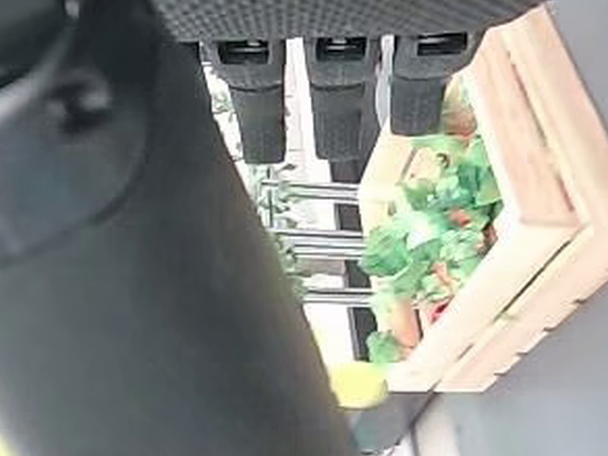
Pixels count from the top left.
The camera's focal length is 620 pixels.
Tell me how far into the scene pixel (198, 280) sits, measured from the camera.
Looks like 0.064 m.

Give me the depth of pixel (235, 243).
The camera is 0.069 m from pixel (235, 243).

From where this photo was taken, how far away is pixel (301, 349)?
0.080 m from the camera.

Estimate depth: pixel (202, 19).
Close to 0.079 m.

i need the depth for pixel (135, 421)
It's roughly 0.066 m from the lens.

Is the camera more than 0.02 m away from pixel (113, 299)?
Yes.

